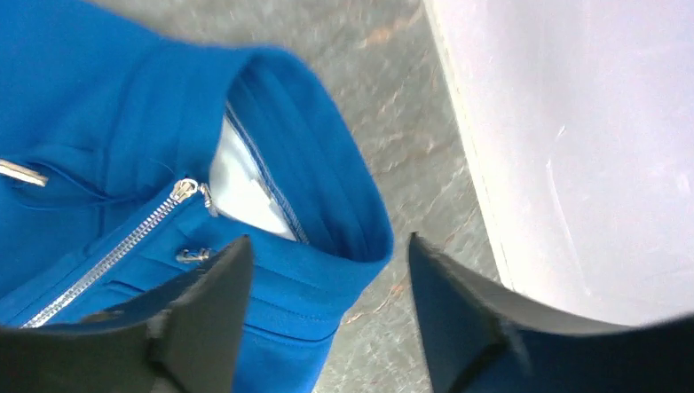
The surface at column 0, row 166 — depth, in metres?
Somewhere near 0.204 metres.
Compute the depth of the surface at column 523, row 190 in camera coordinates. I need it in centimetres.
I'd estimate 33.5 centimetres.
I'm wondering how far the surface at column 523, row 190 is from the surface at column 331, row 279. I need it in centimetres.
Estimated: 19.2 centimetres.
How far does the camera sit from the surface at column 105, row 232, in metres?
Close to 0.228 metres.
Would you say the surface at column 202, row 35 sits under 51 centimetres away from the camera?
yes
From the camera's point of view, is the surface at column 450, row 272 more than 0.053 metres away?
yes
